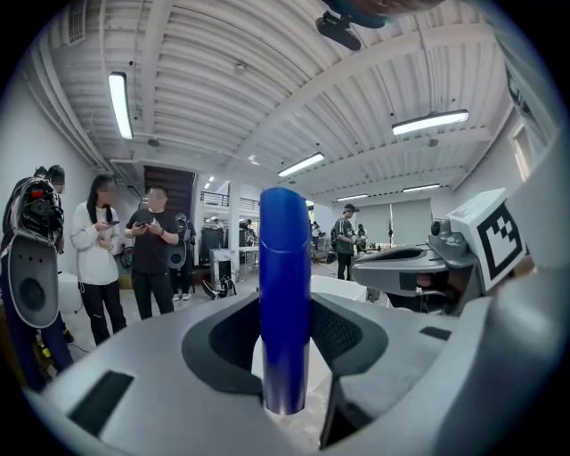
Give me the depth of pixel (322, 167). In m, please. A rough figure will do. Answer: 3.3
Give me the depth of pixel (246, 254). In m, please. A rough figure will do. Answer: 3.6
Give me the depth of pixel (196, 132). In m, please. A rough figure will do. Answer: 1.9
Give me the depth of pixel (368, 207). In m, please. A rough figure will do. Answer: 4.8
Give me the depth of pixel (331, 134). In m, please. A rough figure will do. Answer: 2.1
Give me the depth of pixel (195, 289). In m, please. A rough figure will do. Answer: 2.5
Give me the depth of pixel (403, 215). In m, please. A rough figure will do. Answer: 3.8
